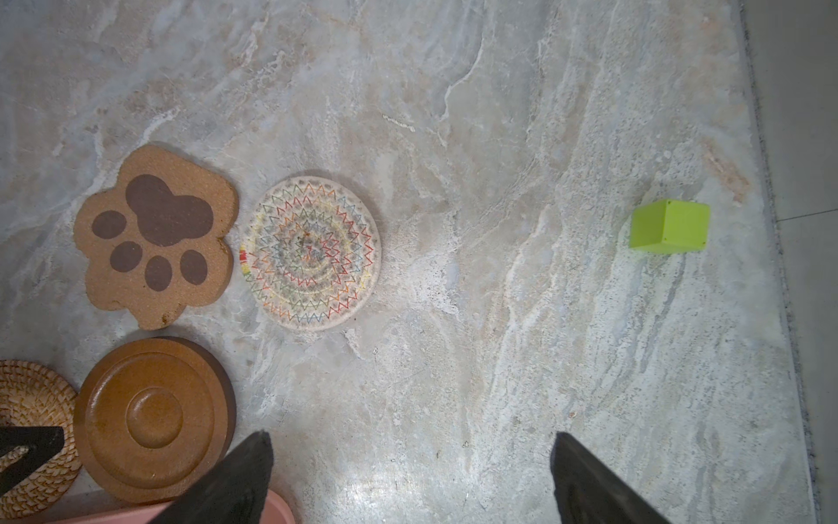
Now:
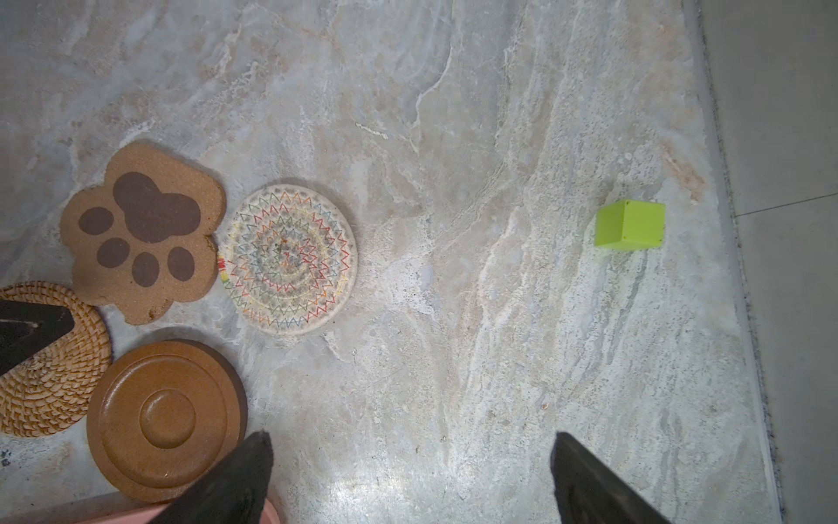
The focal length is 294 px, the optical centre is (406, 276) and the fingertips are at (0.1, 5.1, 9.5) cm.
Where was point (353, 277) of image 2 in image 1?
[376, 273]
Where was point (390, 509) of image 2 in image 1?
[408, 515]
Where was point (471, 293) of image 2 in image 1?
[497, 293]
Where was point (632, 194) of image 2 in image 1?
[670, 194]
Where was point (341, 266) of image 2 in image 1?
[364, 262]
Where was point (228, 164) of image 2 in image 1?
[252, 155]
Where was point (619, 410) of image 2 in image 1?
[652, 422]
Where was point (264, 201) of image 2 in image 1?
[287, 193]
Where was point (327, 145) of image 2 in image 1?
[352, 137]
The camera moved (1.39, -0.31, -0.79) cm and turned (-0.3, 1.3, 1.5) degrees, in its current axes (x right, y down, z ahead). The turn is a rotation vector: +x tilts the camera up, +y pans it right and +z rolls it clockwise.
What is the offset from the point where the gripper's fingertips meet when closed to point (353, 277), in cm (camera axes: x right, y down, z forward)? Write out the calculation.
In image 1: (376, 273)
Lens distortion: small
Without the rotation = (376, 273) rotated by (0.3, -1.3, -1.5) degrees = (369, 272)
Parallax in x = 369 - 353 = 16 px
Pixels from centre = 369 - 406 = -37 px
Depth = (focal length × move right - pixels from centre × move ahead) / parallax = (294 × 1.39 - (-37) × (-0.79)) / 16 = (408.66 - 29.23) / 16 = 379.43 / 16 = 23.7 cm
Right of the camera = (x - centre x) × depth / focal length = (353 - 406) × 23.7 / 294 = -4.3 cm
Down from the camera = (y - centre y) × depth / focal length = (277 - 276) × 23.7 / 294 = 0.1 cm
From the fingertips = (right, down, depth) - fingertips = (-4.3, 0.1, 23.7) - (0.1, 5.1, 9.5) = (-4.4, -5.0, 14.2) cm
Between the fingers? no
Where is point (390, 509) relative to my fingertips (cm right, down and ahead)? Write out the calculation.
In image 1: (408, 515)
Lens distortion: small
Without the rotation = (408, 515) rotated by (0.3, -1.3, -1.5) degrees = (408, 512)
Parallax in x = 408 - 390 = 18 px
Pixels from centre = 408 - 406 = 2 px
Depth = (focal length × move right - pixels from centre × move ahead) / parallax = (294 × 1.39 - 2 × (-0.79)) / 18 = (408.66 - (-1.58)) / 18 = 410.24 / 18 = 22.8 cm
Right of the camera ≈ -1.2 cm
Down from the camera ≈ 16.8 cm
From the fingertips = (right, down, depth) - fingertips = (-1.2, 16.8, 22.8) - (0.1, 5.1, 9.5) = (-1.3, 11.7, 13.3) cm
Between the fingers? no
